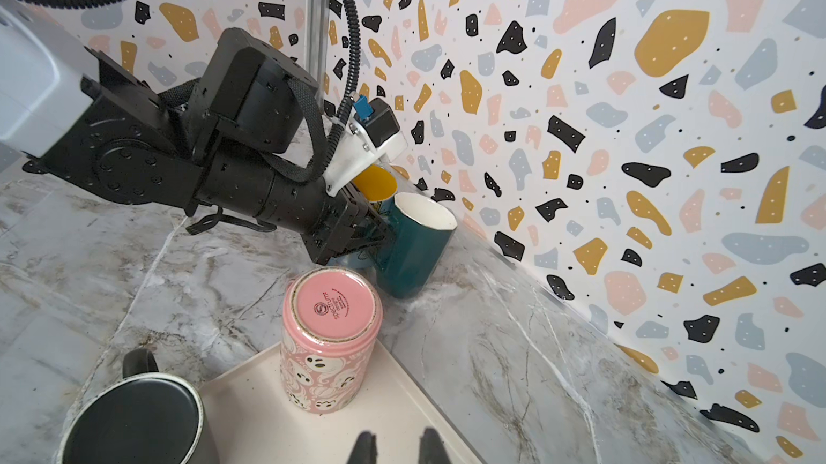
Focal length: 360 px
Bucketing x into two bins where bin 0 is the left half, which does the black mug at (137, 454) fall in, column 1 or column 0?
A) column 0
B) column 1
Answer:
A) column 0
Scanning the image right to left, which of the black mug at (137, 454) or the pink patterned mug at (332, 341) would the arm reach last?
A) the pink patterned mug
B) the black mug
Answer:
B) the black mug
